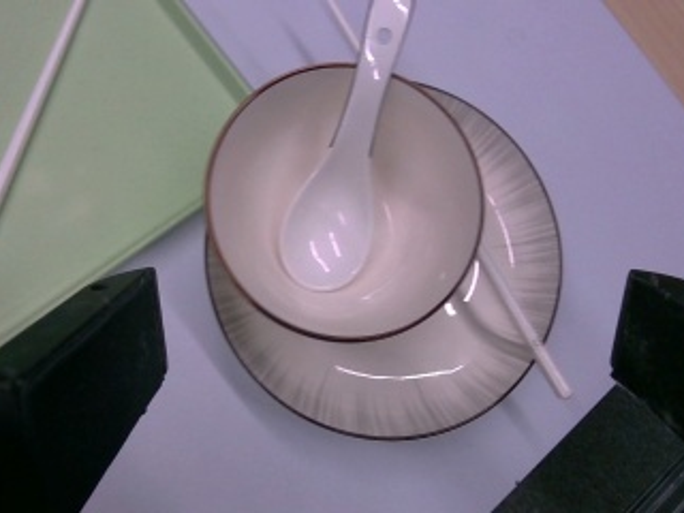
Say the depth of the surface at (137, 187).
0.242 m
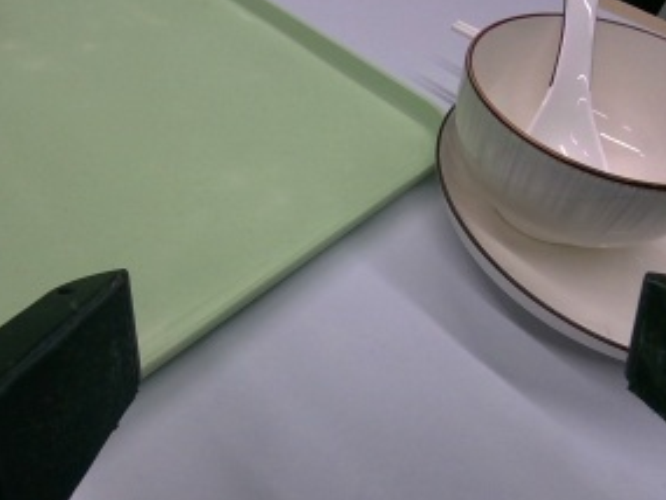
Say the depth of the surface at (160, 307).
0.196 m
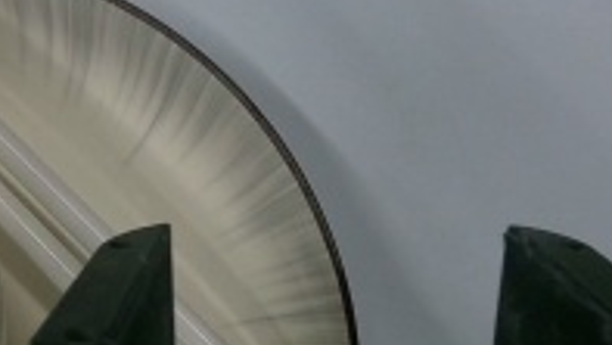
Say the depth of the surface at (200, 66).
0.140 m
